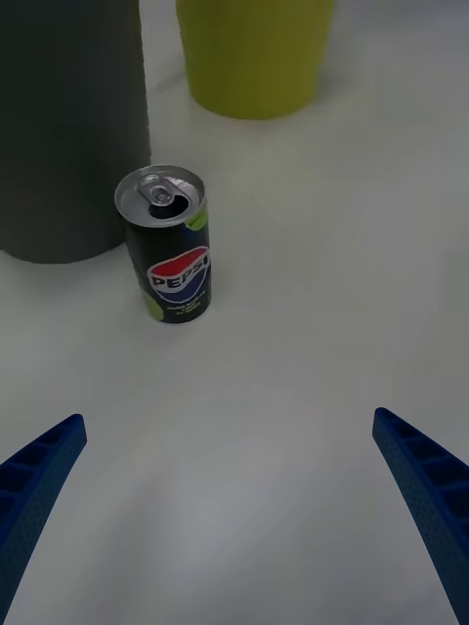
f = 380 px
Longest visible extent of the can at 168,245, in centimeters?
11.0 centimeters
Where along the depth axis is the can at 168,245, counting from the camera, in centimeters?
21.9 centimeters
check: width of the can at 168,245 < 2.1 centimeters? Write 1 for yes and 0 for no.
0
